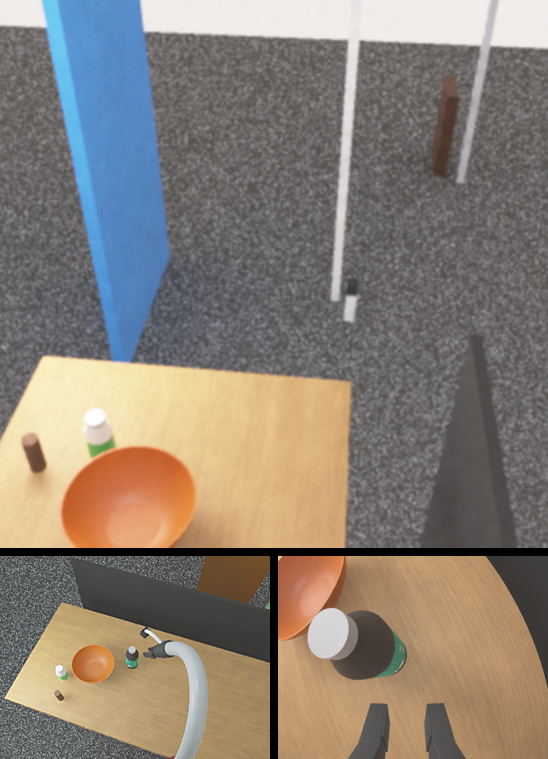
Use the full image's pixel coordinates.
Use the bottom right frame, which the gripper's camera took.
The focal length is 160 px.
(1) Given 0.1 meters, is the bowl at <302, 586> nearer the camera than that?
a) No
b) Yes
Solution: a
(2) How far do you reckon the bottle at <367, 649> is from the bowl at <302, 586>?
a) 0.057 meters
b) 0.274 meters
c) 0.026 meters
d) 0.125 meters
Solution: b
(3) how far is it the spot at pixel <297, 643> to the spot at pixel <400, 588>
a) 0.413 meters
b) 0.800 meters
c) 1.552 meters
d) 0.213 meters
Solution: d
